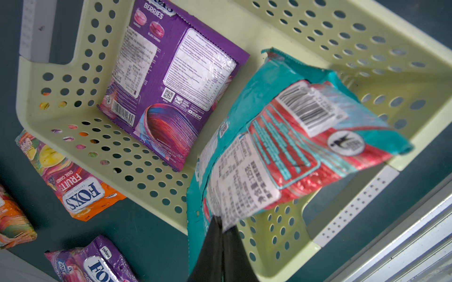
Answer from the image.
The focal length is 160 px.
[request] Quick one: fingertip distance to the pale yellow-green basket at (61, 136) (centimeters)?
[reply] Estimated at 18.5cm.
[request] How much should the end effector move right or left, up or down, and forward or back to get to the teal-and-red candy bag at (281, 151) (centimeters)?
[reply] Shift 2.5cm to the right, 5.2cm up and 0.4cm back.
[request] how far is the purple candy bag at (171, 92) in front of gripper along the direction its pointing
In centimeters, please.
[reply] 11.7cm forward.
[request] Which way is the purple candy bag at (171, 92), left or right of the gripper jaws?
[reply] I'm going with left.
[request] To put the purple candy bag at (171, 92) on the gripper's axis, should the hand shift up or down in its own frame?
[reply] In the gripper's frame, pointing straight at the purple candy bag at (171, 92) requires the gripper to move up.
